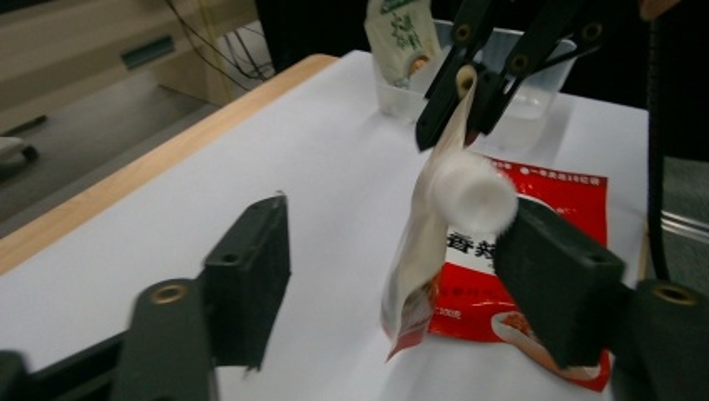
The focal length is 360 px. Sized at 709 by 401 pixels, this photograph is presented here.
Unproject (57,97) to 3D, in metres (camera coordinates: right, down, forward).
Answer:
(-0.976, -0.338, 1.180)

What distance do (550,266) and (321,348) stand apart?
237 millimetres

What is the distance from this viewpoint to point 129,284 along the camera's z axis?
1.089ft

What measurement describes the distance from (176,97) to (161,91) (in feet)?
0.44

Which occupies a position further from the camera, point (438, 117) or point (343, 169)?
point (343, 169)

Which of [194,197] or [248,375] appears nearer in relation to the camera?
[248,375]

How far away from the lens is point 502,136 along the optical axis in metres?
0.44

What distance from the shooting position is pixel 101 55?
1.24m

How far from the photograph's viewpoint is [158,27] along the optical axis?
4.449ft

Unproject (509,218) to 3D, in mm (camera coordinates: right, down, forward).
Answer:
(36, 4, 85)

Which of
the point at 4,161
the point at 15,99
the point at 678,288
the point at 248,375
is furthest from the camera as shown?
the point at 4,161

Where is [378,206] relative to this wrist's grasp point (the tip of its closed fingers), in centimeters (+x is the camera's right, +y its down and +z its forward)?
(1.6, -0.1, 27.4)

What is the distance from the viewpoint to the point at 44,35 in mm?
1099

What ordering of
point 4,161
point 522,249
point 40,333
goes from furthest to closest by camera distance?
point 4,161 → point 40,333 → point 522,249

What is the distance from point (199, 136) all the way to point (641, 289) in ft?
1.84

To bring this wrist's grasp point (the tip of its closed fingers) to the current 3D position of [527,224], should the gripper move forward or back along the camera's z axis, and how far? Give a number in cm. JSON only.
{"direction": "back", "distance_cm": 3.0}

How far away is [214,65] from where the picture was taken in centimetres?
159.0

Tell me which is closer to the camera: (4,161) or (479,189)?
(479,189)

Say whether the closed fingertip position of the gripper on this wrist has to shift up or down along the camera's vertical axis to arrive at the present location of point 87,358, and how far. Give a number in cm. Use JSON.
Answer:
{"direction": "down", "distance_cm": 1.8}

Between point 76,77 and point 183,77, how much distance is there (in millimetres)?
620

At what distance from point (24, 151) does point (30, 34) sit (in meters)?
0.66

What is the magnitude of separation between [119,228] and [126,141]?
4.753 ft

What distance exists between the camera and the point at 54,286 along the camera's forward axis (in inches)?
13.13

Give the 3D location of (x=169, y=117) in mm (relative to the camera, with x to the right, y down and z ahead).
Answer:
(-876, -392, 1707)

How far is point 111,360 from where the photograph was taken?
6.1 cm

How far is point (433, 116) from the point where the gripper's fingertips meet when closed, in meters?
0.07

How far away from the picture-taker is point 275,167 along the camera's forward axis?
44.4 centimetres
